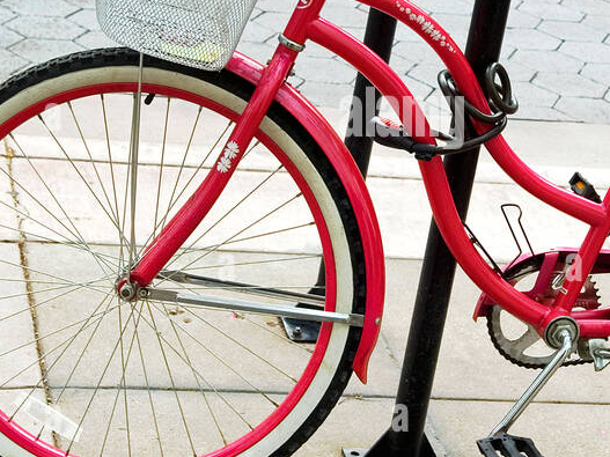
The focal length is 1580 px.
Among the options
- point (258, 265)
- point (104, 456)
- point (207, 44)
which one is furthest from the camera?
point (258, 265)

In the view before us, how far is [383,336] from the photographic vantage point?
4.11m

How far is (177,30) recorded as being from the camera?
111 inches

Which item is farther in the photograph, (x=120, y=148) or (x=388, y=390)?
(x=120, y=148)

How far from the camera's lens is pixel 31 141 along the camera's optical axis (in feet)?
16.1

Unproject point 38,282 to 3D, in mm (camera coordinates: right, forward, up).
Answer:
(-669, 4027, -136)

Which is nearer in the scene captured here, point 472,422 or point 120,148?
point 472,422

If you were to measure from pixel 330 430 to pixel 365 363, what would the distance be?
1.84ft

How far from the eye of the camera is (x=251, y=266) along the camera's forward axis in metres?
4.33

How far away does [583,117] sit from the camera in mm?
5881

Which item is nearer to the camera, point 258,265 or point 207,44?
point 207,44

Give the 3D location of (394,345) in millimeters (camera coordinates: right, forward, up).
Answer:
(229, 4050, -300)

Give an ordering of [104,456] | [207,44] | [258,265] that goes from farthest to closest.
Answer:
1. [258,265]
2. [104,456]
3. [207,44]

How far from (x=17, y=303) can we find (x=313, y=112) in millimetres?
1231

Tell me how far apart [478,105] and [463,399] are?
1028 mm

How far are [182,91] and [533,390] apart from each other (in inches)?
36.5

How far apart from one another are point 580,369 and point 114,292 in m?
1.45

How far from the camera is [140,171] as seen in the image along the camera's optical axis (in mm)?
4857

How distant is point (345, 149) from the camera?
120 inches

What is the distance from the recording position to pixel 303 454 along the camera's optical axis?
11.8ft

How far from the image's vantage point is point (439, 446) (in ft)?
12.0

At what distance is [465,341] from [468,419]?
390mm

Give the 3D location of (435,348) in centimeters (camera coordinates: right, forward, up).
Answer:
(28, 338, -26)
